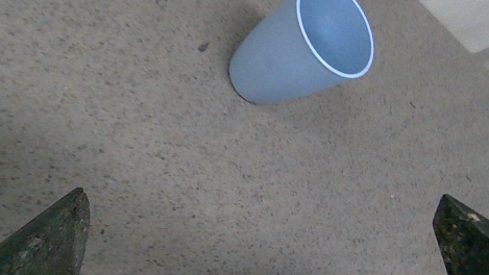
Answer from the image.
The blue cup, left or right of the fingertips, and how much? In centimetres, please. Number only. Count left as positive.
-3.2
How much more must the gripper move forward for its fingers to be level with the blue cup? In centimetres, please. Number only.
20.5
